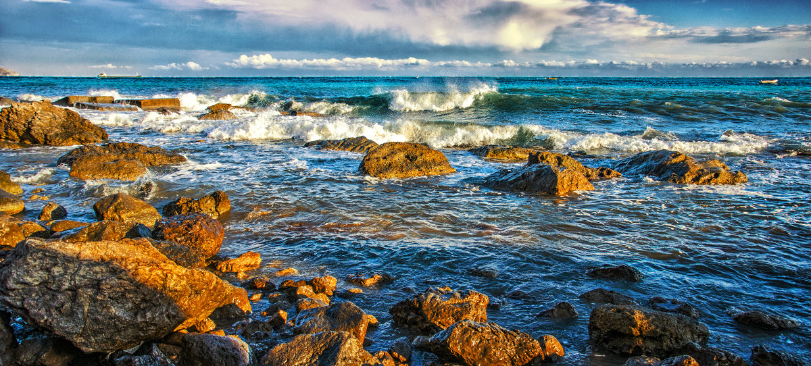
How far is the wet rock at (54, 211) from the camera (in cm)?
562.5
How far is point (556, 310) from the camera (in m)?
3.379
